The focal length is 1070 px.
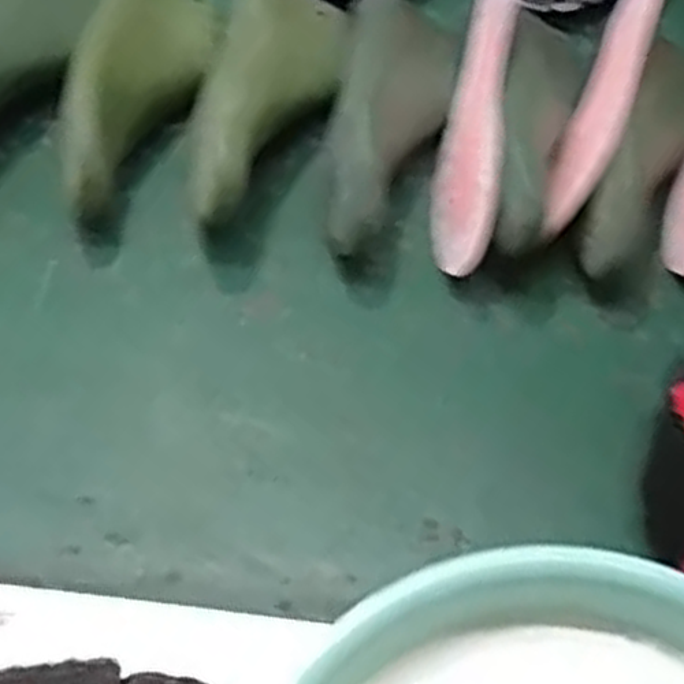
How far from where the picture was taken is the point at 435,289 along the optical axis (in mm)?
757

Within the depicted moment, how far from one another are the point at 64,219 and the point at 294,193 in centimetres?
16.5

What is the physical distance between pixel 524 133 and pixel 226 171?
226mm

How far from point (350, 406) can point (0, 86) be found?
0.34 meters

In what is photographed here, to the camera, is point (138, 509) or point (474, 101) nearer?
point (138, 509)

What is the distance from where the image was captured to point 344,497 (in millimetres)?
677

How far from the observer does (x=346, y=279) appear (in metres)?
0.77

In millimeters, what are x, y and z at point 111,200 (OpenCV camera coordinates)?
(-167, -103, 787)

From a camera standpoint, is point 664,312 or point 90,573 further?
point 664,312

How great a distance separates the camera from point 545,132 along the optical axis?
0.79 m

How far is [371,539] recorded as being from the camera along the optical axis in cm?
66.2

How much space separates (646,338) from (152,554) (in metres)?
0.36

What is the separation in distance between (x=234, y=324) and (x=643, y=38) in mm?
358

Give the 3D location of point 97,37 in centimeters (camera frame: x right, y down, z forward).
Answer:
(-17.6, -22.0, 77.9)

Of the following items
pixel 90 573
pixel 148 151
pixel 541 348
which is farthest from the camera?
pixel 148 151

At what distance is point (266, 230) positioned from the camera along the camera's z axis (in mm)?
779

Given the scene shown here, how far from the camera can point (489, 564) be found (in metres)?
0.51

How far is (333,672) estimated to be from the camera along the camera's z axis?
0.49 metres

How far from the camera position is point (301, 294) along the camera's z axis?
759 mm

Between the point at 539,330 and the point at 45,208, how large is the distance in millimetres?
363

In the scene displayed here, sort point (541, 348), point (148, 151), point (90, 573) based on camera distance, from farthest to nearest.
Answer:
point (148, 151) > point (541, 348) > point (90, 573)

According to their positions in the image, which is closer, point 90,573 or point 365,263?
point 90,573

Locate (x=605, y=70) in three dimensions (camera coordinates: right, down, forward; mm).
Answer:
(196, -203, 782)
